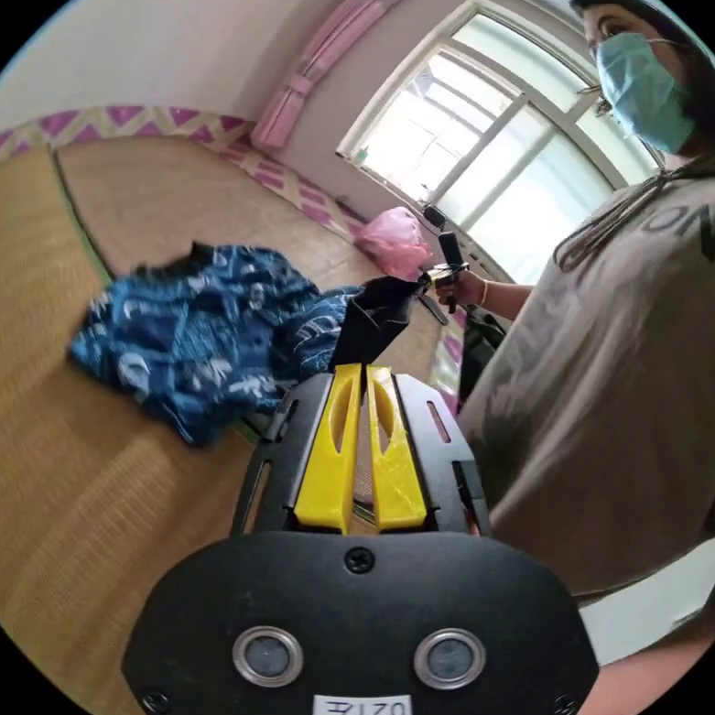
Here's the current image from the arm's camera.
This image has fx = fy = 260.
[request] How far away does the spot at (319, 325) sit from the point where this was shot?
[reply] 501 mm
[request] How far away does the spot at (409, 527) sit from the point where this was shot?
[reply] 59 mm
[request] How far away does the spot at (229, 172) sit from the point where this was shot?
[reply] 944 mm
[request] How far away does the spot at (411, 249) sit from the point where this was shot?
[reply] 1054 mm
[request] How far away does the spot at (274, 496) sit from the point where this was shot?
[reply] 65 mm
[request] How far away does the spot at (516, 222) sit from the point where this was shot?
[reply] 1343 mm
